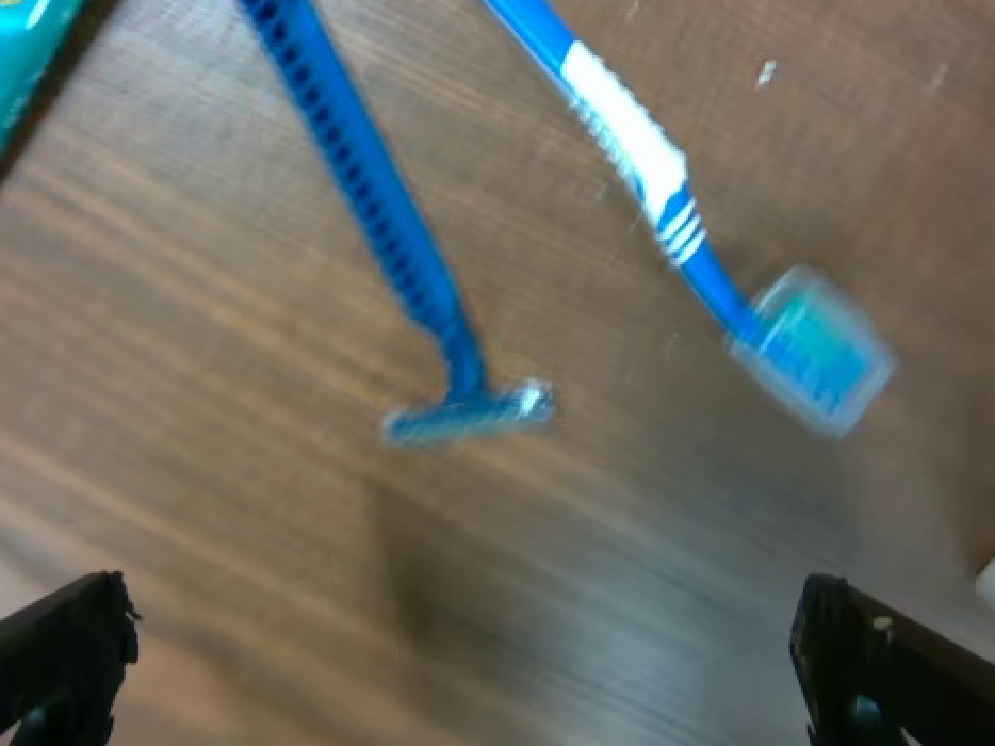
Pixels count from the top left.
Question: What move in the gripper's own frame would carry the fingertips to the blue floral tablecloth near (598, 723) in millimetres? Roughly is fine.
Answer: Not in frame

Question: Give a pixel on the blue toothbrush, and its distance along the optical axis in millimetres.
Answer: (680, 224), 152 mm

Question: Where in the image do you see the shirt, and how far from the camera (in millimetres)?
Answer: Not in frame

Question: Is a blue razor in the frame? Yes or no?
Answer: Yes

